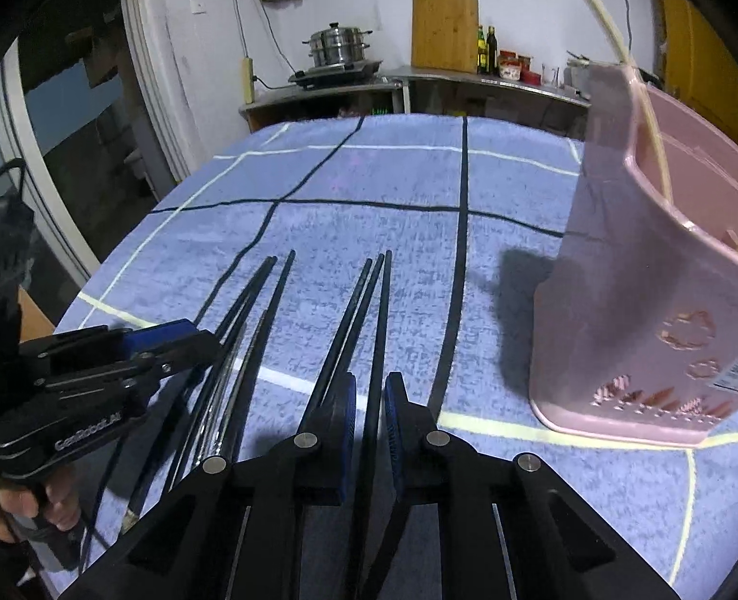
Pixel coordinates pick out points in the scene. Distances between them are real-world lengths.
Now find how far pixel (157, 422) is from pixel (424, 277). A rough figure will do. about 185 millimetres
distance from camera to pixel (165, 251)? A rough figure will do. about 244 millimetres
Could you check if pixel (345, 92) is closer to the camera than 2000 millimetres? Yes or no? yes
